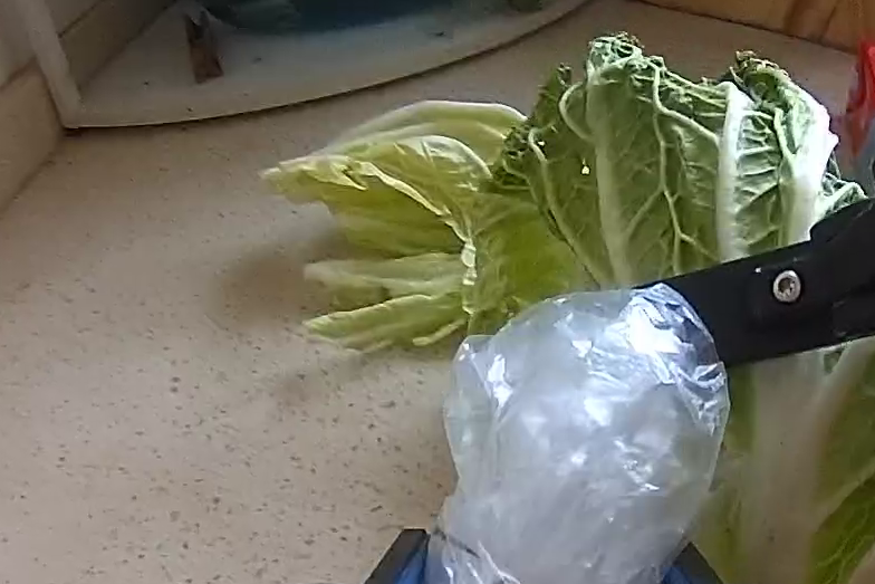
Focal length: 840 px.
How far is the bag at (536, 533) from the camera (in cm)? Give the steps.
Real size ≈ 3.8 cm
Edges: (439, 521), (677, 551)
Apparent size = √((677 - 439)² + (551 - 521)²) = 240 px
Depth = focal length · real size / apparent size = 840 · 3.8 / 240 = 13.3 cm
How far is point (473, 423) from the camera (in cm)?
13.7
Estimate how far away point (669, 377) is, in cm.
13.4
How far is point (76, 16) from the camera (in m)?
0.347
